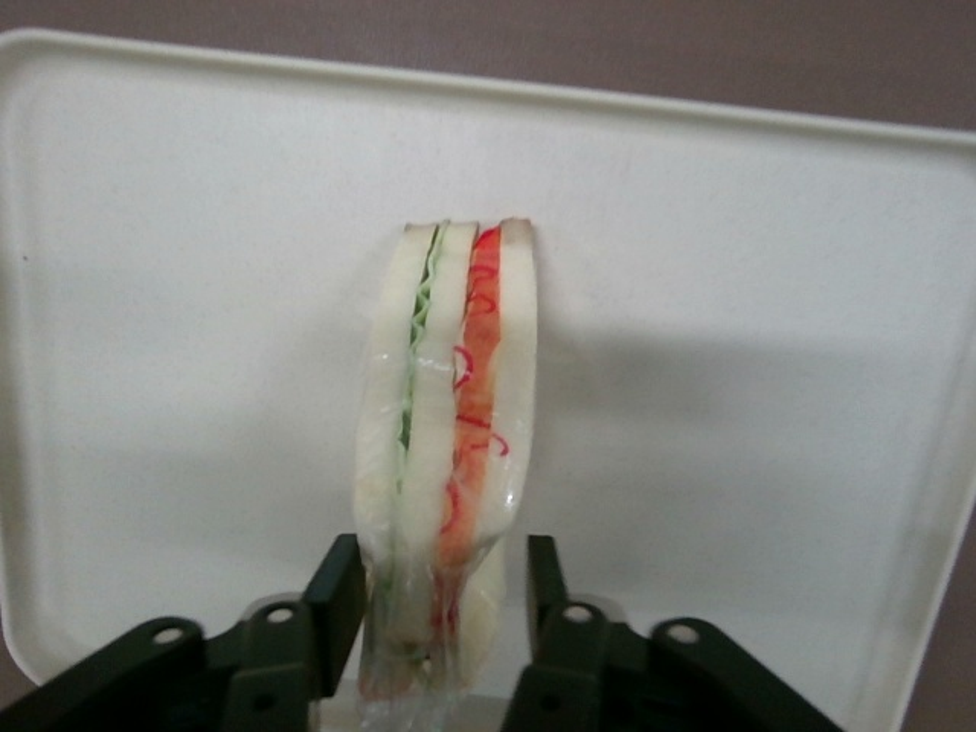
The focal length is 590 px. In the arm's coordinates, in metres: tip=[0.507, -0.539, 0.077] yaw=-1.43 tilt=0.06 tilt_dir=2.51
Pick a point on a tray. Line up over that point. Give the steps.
Tray: at (754, 456)
Spot straight below the gripper: (448, 563)
Offset right in the image ≈ 0.113 m
Offset up in the image ≈ 0.004 m
Image right, in the arm's axes = (cos(yaw), sin(yaw)) = (cos(-1.43), sin(-1.43)) = (0.140, -0.990)
Image up, in the arm's axes = (-sin(yaw), cos(yaw)) = (0.990, 0.140)
Move = offset right × image right + offset up × image up = 0.113 × (0.140, -0.990) + 0.004 × (0.990, 0.140) = (0.020, -0.111) m
Target = tip + move = (0.507, -0.539) + (0.020, -0.111) = (0.527, -0.650) m
Distance to move = √(0.020² + (-0.111)²) = 0.113 m
Already lined up (within 0.02 m)? 0.113 ≥ 0.02, so no
